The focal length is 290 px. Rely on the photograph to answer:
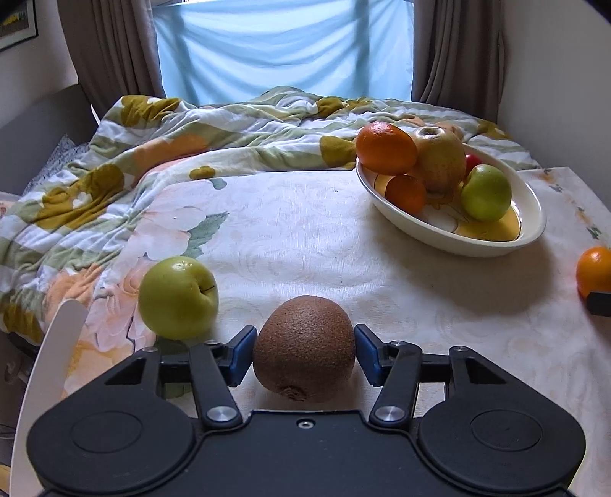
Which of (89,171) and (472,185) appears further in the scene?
(89,171)

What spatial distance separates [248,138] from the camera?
77.3 centimetres

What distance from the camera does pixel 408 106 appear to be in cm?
100.5

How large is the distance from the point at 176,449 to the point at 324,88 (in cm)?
154.0

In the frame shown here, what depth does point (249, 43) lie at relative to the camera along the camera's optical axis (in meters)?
1.063

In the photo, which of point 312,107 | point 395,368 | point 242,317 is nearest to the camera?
point 395,368

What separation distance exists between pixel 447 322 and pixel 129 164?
88.1 cm

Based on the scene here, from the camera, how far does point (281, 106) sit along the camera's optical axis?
96.0cm

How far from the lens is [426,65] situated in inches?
40.03

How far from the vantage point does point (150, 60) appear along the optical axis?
0.927 meters

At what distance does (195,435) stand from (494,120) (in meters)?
1.590

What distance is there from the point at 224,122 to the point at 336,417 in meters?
0.877

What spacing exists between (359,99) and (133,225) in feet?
3.206

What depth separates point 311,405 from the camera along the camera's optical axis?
0.146 m

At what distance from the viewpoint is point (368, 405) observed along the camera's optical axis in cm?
14.3

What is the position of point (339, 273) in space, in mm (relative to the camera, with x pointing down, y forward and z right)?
(5, 208, 24)

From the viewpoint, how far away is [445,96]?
1.091 metres

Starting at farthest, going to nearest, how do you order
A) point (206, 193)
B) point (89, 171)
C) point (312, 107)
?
point (312, 107) → point (89, 171) → point (206, 193)

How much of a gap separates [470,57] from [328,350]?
1519mm

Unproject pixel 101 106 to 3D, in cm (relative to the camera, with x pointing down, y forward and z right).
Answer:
(-84.7, 102.9, -107.9)

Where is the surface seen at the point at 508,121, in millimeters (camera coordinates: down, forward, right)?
(-678, 946, 945)

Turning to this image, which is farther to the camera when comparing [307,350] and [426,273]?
[426,273]

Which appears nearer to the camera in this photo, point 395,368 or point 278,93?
point 395,368
